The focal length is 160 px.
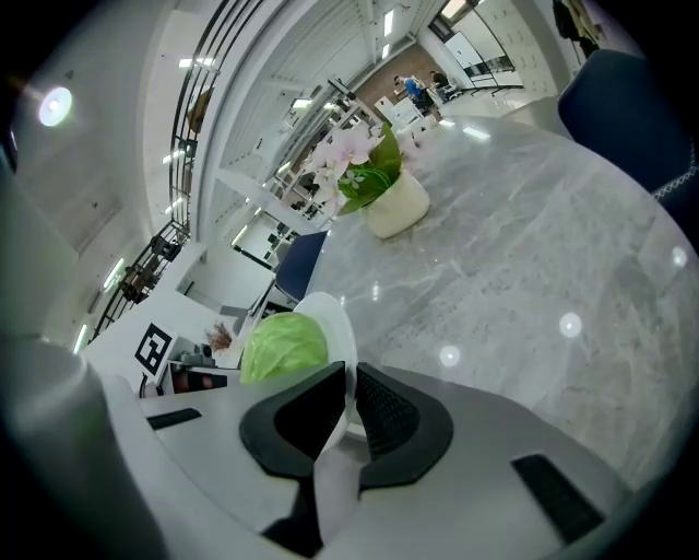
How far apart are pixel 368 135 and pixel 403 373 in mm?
300

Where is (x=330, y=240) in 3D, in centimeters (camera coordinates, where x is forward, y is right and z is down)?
(59.6, -7.1, -16.3)

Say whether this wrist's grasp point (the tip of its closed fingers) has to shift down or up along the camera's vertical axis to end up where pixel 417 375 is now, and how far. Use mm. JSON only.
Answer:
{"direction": "down", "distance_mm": 41}

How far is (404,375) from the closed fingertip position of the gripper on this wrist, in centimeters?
9.5

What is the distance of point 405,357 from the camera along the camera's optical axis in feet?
0.56

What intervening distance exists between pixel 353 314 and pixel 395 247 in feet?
0.45

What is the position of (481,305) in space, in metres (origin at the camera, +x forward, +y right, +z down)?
(0.134, 0.128, 0.021)

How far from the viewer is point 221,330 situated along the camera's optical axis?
0.93 m

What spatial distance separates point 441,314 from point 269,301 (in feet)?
4.13

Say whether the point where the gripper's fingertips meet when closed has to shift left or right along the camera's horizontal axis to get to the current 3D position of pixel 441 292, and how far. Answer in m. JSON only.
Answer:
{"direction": "right", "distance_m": 0.114}

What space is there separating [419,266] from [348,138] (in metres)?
0.20

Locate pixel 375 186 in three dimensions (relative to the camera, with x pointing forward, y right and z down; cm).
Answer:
(23.5, 4.0, -15.4)

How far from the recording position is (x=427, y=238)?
0.23 meters

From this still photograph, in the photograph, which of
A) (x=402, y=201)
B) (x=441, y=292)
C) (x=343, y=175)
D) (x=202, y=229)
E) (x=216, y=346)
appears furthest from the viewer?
(x=202, y=229)

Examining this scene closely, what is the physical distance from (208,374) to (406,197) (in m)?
0.36

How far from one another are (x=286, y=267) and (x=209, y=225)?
4.15 m

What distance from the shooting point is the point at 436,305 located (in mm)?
173

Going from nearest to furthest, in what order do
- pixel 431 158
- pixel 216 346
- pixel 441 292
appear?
1. pixel 441 292
2. pixel 431 158
3. pixel 216 346

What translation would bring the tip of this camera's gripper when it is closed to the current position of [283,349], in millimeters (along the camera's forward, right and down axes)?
(9, -43, -3)

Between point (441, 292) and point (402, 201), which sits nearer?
point (441, 292)

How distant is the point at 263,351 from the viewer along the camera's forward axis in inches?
4.48

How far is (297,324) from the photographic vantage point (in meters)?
0.13

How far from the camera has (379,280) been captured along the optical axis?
0.888ft

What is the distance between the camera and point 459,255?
17.8 cm

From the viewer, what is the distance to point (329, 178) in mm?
208

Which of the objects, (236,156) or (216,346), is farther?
(236,156)

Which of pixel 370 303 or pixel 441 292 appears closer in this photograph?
pixel 441 292
